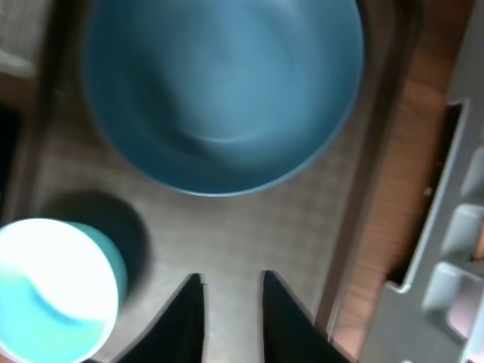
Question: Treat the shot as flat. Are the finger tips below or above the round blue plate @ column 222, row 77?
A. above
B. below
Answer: B

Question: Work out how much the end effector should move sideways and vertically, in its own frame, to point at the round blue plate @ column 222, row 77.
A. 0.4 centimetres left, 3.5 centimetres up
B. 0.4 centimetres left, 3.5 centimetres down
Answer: A

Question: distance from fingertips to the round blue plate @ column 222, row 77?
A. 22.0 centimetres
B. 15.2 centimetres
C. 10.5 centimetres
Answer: A

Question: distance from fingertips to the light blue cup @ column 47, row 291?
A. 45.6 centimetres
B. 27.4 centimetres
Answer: B

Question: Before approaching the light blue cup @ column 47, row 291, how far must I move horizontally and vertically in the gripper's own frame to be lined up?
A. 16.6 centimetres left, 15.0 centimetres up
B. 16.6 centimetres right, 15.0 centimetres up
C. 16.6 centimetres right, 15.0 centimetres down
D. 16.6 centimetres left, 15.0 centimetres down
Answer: D

